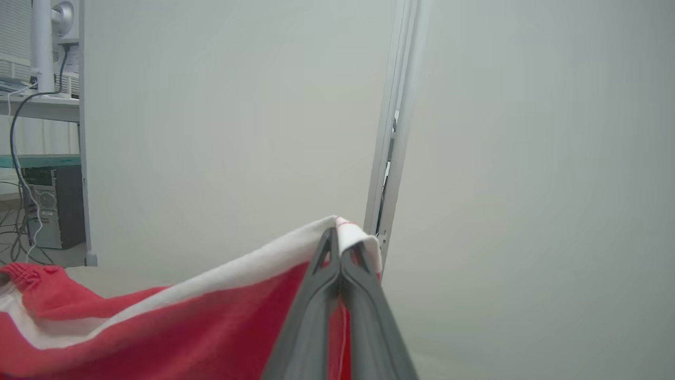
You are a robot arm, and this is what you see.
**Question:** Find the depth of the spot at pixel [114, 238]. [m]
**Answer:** 0.879 meters

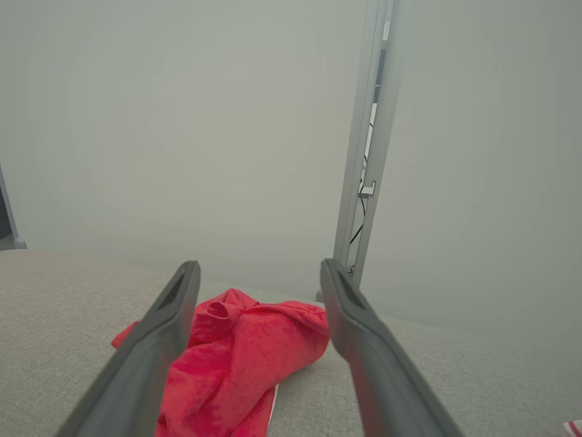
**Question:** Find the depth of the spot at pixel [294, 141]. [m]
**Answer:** 0.634 meters

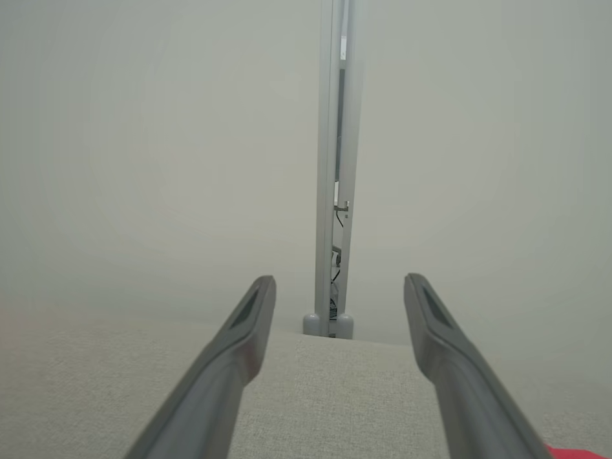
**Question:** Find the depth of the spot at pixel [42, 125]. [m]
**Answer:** 0.691 meters

